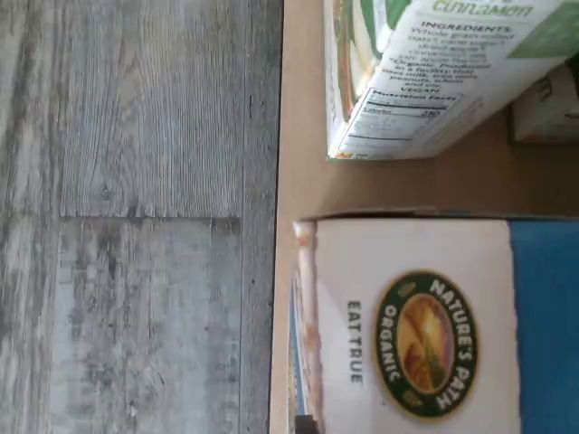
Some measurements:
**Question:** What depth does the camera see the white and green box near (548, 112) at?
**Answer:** ~283 mm

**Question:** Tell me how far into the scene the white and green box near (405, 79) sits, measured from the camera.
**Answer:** ~190 mm

